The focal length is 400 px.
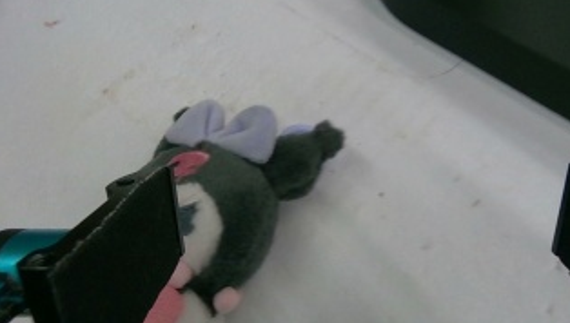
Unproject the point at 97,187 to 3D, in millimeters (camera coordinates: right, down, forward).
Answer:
(-99, 14, 220)

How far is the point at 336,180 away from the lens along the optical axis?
195mm

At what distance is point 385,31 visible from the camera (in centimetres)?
23.9

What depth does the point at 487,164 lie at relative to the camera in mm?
184

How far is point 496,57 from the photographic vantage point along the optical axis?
19.7cm

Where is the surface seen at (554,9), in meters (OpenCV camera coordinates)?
(0.164, -0.092, 0.223)

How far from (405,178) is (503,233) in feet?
0.164

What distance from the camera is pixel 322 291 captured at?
17.0 centimetres

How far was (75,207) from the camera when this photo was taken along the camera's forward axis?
217mm

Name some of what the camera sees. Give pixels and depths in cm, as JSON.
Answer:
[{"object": "doll", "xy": [229, 209], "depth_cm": 14.4}]

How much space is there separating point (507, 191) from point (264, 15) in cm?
18.5

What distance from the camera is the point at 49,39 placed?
0.293 m

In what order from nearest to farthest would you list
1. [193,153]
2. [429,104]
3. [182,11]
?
1. [193,153]
2. [429,104]
3. [182,11]

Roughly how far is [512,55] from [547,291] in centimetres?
11.4

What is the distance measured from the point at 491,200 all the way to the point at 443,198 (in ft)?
0.070

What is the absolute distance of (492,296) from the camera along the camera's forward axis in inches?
6.11

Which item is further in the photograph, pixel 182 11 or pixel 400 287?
pixel 182 11

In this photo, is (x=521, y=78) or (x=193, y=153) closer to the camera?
(x=193, y=153)
